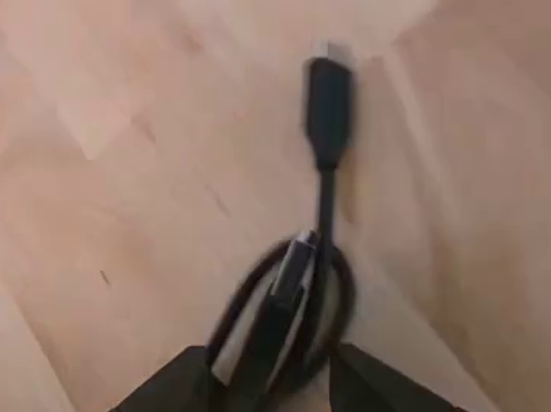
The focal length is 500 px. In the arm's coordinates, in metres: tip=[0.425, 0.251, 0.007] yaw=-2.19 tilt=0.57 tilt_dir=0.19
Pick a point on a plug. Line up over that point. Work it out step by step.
Plug: pixel (327, 69)
Spot straight below the gripper: (284, 360)
Offset right in the image ≈ 0.010 m
Offset up in the image ≈ 0.067 m
Image right, in the arm's axes = (cos(yaw), sin(yaw)) = (cos(-2.19), sin(-2.19)) = (-0.580, -0.814)
Image up, in the arm's axes = (-sin(yaw), cos(yaw)) = (0.814, -0.580)
Move = offset right · image right + offset up · image up = 0.010 · (-0.580, -0.814) + 0.067 · (0.814, -0.580) = (0.049, -0.047) m
Target = tip + move = (0.425, 0.251) + (0.049, -0.047) = (0.474, 0.204) m
Length of the move = √(0.049² + (-0.047)²) = 0.068 m
Already lined up (within 0.02 m)? 0.068 ≥ 0.02, so no
